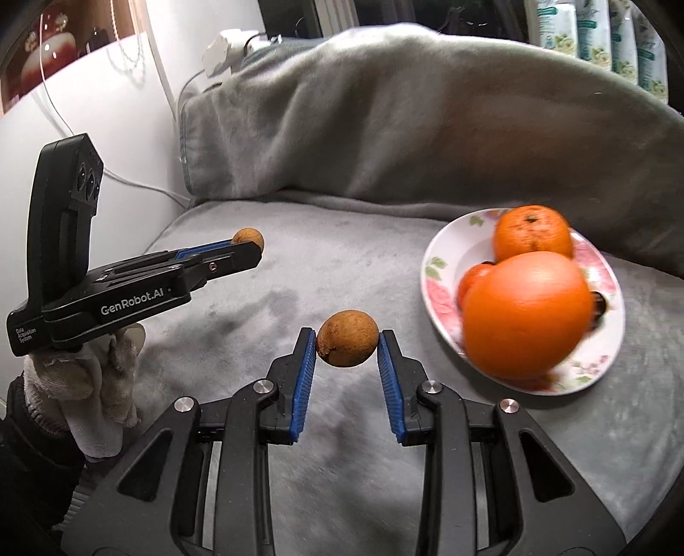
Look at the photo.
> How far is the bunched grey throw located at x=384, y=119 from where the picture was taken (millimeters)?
Approx. 231 mm
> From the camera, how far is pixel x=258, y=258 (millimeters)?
Approx. 173 mm
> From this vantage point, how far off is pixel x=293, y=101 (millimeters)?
Approx. 241 mm
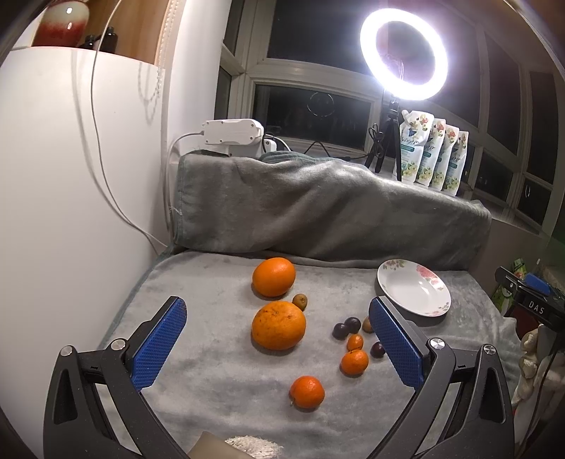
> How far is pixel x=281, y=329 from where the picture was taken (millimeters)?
Approx. 251 mm
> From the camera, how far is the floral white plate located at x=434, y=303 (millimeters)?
Approx. 345 mm
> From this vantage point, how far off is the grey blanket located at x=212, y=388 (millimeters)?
Approx. 201 mm
